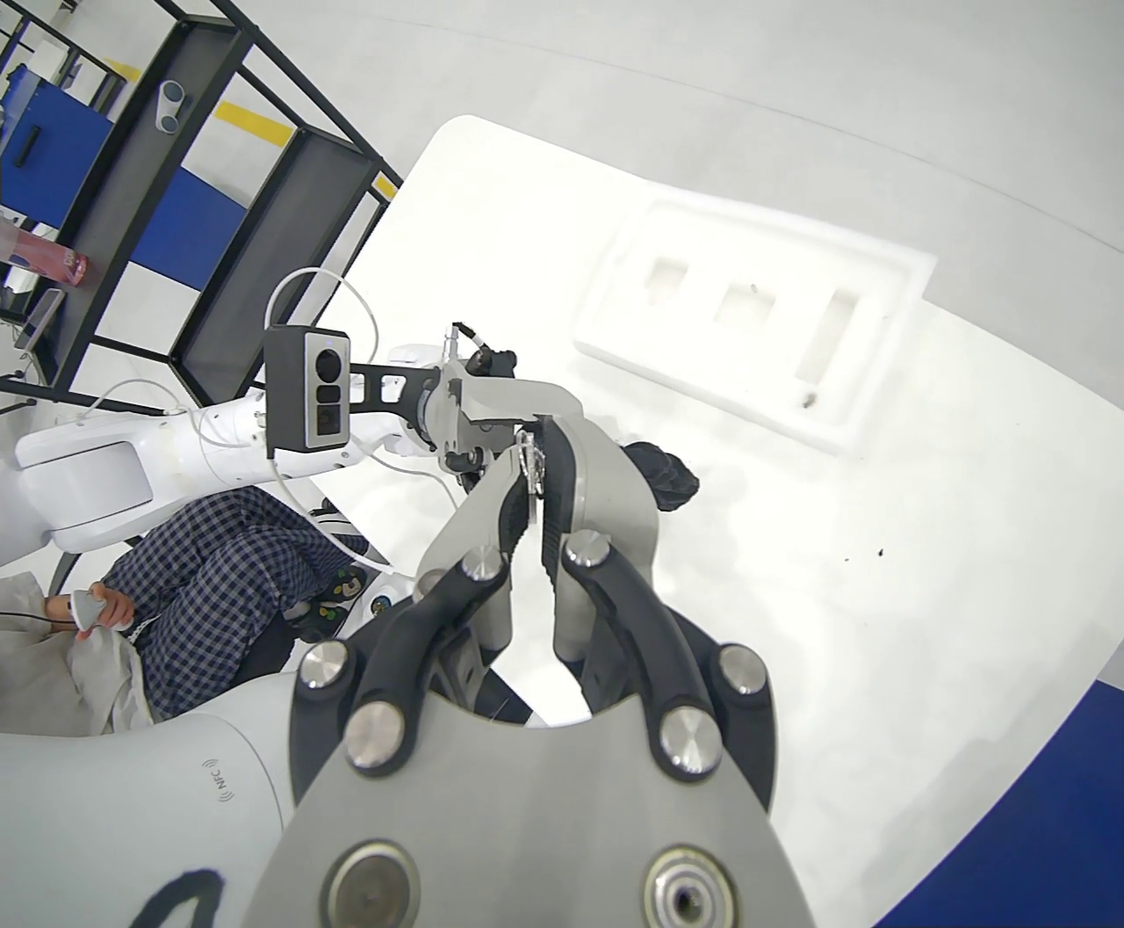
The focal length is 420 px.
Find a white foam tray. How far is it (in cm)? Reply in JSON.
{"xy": [770, 317], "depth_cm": 41.8}
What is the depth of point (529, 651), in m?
0.490
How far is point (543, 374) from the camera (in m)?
0.529
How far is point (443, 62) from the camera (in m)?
1.431
